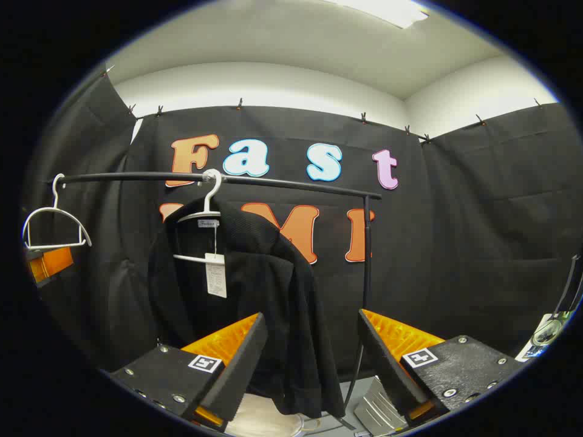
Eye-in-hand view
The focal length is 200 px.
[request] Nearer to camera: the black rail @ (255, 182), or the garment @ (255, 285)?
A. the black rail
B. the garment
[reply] B
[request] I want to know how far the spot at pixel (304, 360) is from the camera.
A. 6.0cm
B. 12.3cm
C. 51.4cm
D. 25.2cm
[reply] D
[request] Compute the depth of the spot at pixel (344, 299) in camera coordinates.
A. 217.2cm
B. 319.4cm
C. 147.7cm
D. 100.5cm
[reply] D
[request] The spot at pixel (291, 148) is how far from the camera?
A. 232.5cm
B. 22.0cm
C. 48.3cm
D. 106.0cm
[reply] D
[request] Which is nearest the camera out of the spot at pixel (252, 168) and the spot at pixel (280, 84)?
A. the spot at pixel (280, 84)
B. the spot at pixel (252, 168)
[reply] B
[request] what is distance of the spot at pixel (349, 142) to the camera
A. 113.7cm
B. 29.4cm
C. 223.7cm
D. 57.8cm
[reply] A
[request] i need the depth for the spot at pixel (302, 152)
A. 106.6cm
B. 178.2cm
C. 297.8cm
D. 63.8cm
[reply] A
